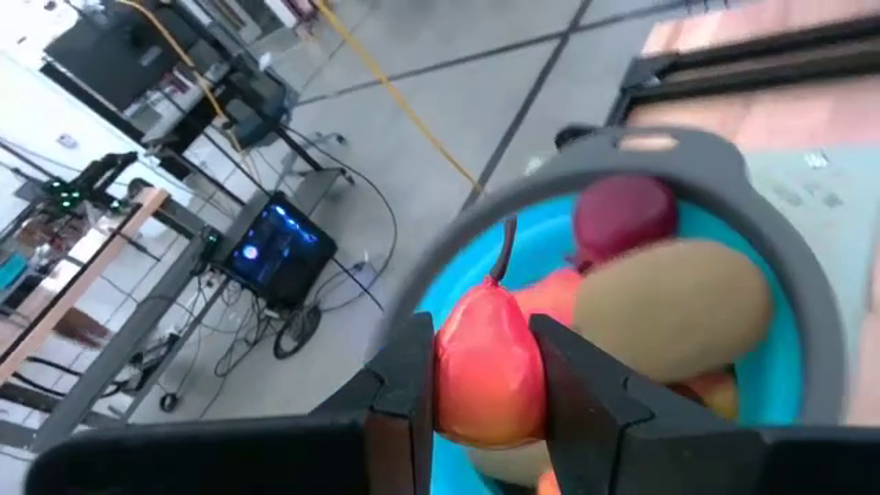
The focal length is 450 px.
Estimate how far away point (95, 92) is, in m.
2.384
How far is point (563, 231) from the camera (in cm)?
25.1
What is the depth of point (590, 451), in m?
0.070
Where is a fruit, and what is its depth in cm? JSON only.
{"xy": [490, 399], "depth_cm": 8.6}
